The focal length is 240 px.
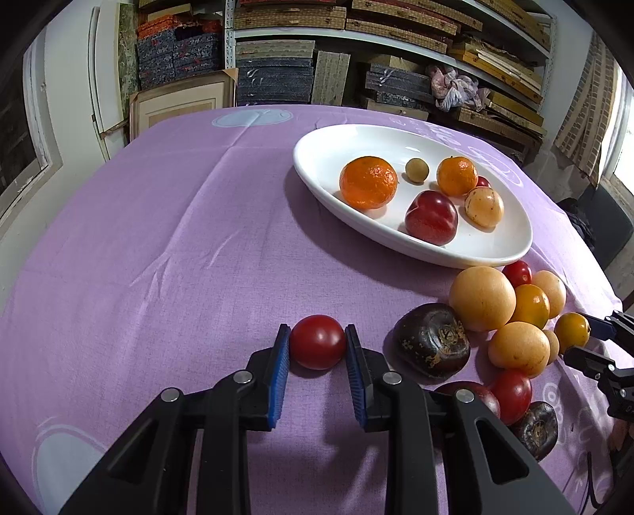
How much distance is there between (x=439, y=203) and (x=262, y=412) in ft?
0.528

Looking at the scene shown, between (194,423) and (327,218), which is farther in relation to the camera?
(327,218)

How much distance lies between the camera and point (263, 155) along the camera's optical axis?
0.908ft

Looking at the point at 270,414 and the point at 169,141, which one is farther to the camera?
the point at 169,141

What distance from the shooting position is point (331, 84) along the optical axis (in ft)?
3.262

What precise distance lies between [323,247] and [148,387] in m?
0.150

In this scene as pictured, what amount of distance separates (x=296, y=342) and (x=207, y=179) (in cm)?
21.3

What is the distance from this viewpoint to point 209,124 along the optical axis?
0.386 metres

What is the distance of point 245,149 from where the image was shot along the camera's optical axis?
290mm

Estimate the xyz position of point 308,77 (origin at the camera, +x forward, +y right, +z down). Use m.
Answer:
(0.953, -0.046, -0.974)

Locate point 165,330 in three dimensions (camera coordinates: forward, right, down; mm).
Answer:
(124, -93, 37)

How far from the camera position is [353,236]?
0.619 ft

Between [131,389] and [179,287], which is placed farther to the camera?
[179,287]

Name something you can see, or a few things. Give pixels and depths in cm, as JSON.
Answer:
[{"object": "white oval plate", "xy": [491, 246], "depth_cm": 18.4}, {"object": "purple tablecloth", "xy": [159, 238], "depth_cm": 17.3}, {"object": "red tomato", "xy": [318, 342], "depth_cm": 10.8}, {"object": "dark mangosteen", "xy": [434, 345], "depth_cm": 10.9}]

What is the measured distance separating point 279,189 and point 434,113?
1.315m

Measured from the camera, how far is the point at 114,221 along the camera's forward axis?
18.6cm

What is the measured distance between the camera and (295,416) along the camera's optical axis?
0.104 meters

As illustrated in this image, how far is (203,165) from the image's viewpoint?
0.259 m
